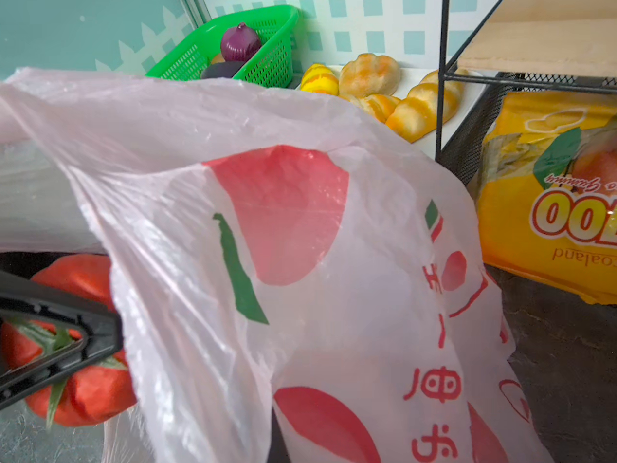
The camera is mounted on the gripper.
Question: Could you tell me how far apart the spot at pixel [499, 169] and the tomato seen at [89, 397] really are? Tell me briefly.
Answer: About 29.6 centimeters apart.

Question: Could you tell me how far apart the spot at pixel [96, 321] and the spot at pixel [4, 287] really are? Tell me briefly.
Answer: About 3.3 centimeters apart.

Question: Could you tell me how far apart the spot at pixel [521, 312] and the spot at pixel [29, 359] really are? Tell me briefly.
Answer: About 32.7 centimeters apart.

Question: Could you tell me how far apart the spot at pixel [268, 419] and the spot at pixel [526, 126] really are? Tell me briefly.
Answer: About 30.1 centimeters apart.

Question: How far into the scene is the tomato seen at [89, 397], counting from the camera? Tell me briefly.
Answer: 12.7 centimeters, roughly.

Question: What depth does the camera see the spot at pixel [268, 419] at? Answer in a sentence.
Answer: The spot at pixel [268, 419] sits about 7.3 centimeters away.

